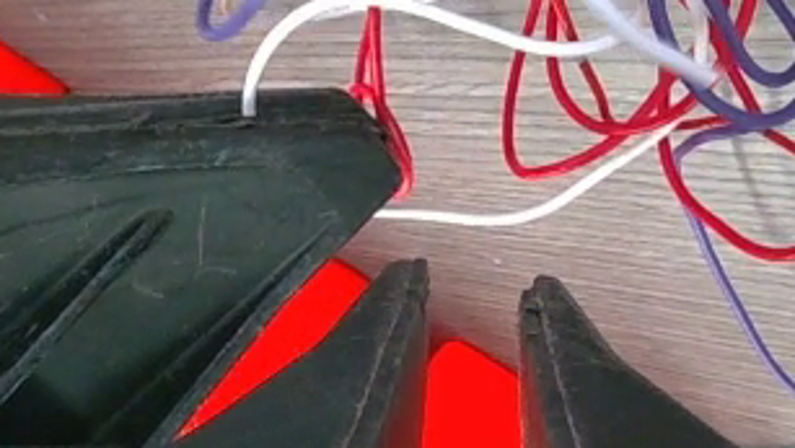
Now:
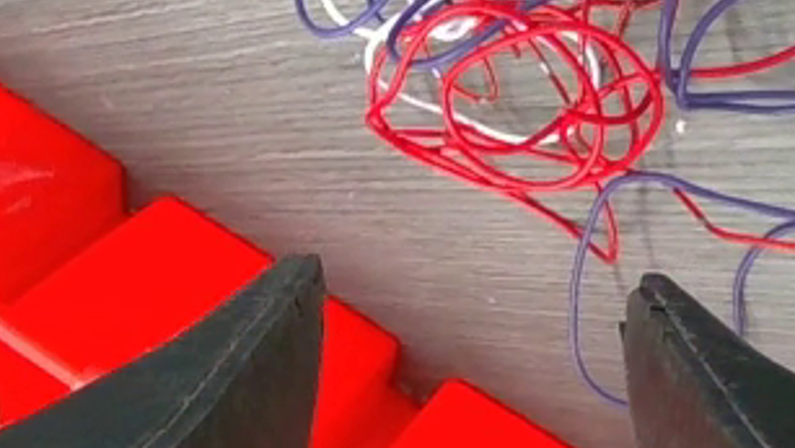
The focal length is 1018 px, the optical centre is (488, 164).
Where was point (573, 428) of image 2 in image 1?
hidden
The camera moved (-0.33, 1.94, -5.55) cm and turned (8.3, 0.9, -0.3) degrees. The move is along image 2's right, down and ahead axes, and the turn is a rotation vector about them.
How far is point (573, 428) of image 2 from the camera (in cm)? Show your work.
Same point in image 1: hidden, so can't triangulate
Depth by eye ≈ 31.2 cm
